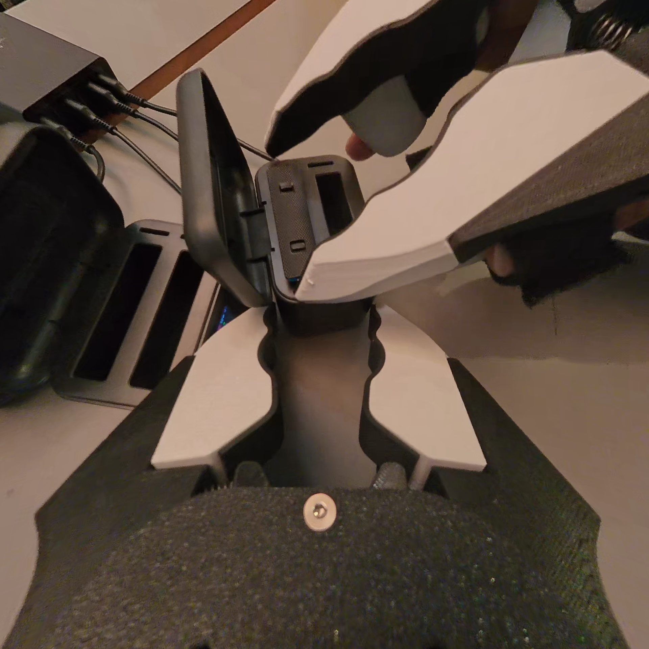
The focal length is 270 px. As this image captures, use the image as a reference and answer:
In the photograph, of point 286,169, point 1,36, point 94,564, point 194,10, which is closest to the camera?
point 94,564

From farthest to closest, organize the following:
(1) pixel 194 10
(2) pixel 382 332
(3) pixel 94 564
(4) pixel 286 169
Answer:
(1) pixel 194 10 → (4) pixel 286 169 → (2) pixel 382 332 → (3) pixel 94 564

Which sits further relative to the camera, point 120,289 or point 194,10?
point 194,10

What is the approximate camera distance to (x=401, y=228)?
7.2cm

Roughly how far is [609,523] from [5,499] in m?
0.28

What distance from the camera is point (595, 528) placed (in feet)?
0.39

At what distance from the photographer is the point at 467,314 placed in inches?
6.41

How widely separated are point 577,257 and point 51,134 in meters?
0.15

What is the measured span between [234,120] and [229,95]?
29 mm

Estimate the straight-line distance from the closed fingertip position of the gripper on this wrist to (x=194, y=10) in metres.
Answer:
0.33

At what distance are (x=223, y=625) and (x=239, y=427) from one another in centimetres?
3.5

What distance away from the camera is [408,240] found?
7.1 cm

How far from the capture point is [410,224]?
0.232 ft

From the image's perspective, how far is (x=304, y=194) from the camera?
12.2cm

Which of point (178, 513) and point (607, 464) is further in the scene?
point (607, 464)

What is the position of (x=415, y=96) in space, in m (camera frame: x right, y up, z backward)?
(0.037, 0.092, -0.110)

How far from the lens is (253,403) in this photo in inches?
2.93

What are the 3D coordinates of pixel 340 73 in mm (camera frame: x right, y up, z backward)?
(6, 85, -92)

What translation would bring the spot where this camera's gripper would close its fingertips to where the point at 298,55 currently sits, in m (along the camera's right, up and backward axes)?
(-0.021, 0.226, -0.094)

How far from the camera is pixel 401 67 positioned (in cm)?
9.2

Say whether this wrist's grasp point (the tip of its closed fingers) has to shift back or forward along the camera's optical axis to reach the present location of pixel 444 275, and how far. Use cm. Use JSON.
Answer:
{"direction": "forward", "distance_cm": 2.8}

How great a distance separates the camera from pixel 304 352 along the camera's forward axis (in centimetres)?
15.1

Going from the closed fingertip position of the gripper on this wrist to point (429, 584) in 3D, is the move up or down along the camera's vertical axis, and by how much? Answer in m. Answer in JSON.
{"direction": "down", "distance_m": 0.049}

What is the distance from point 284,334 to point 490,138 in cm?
12.0

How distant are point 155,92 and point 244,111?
73 mm

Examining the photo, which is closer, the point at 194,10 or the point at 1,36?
the point at 1,36

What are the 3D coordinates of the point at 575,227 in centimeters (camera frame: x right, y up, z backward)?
(6.2, 2.4, -6.7)
